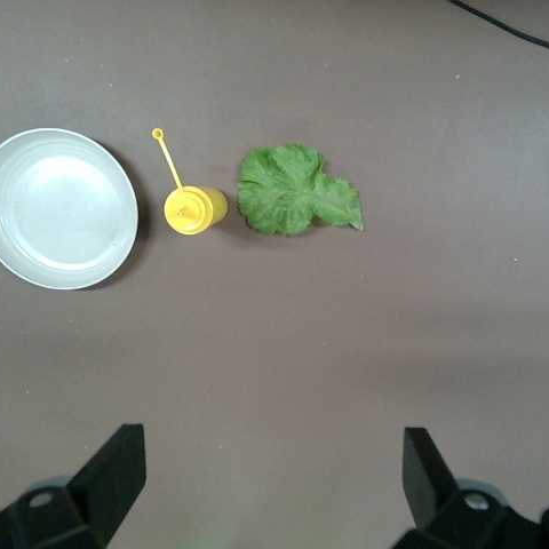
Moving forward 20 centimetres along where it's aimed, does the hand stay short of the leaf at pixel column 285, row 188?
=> yes
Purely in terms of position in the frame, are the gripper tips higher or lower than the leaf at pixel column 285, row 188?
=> lower
